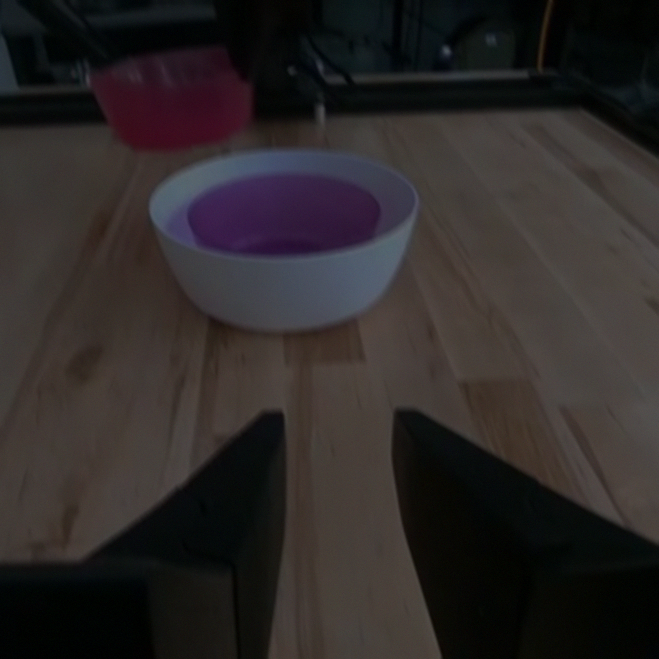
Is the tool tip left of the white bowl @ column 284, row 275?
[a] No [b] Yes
[a]

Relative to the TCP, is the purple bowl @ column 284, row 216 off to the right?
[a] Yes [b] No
[b]

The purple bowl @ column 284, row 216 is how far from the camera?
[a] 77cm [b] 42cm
[b]

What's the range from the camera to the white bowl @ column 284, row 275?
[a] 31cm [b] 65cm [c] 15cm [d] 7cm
[a]

